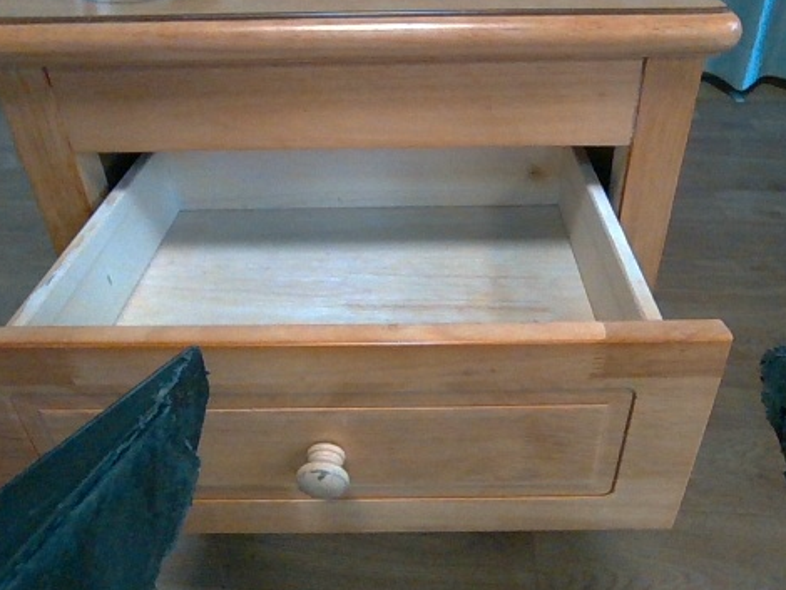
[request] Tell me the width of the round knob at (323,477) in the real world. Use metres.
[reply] 0.022 m
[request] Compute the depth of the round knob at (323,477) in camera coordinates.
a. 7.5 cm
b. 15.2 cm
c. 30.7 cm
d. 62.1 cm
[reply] c.
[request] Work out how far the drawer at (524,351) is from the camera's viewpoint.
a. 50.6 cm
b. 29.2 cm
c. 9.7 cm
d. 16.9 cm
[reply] b.
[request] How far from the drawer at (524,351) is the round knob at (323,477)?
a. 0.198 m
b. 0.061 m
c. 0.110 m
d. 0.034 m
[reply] c.
